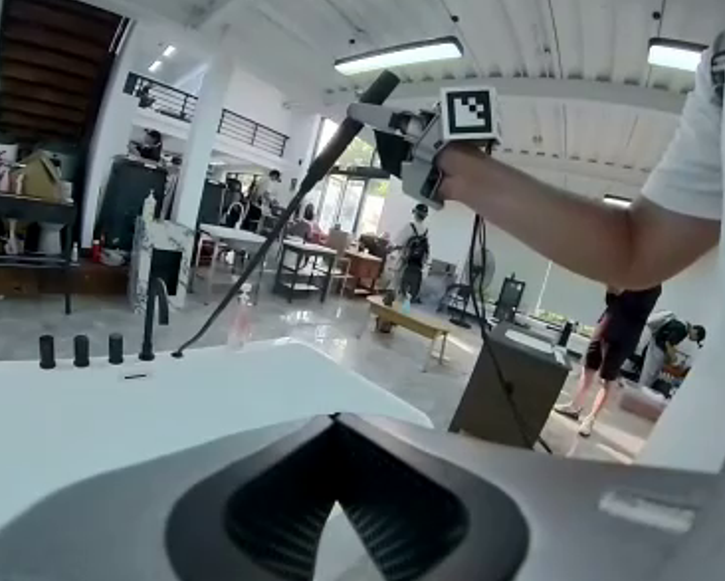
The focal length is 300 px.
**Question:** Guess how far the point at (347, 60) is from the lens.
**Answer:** 2.22 metres

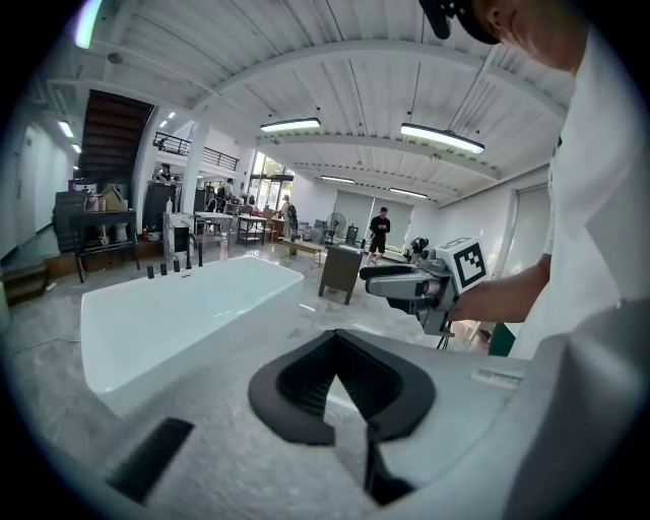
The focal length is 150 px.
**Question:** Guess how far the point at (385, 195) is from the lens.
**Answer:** 4.73 metres

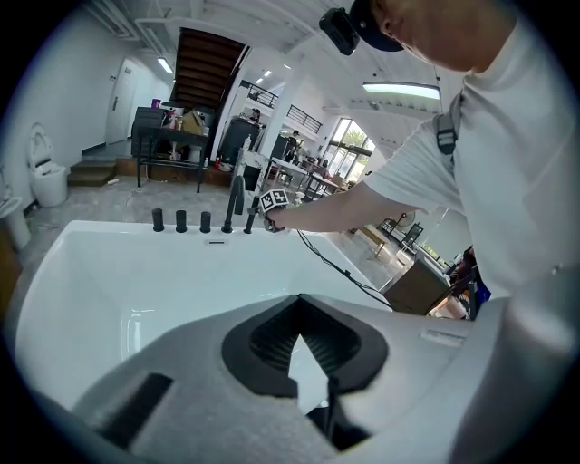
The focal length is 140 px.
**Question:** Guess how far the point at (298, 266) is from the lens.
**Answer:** 0.70 metres

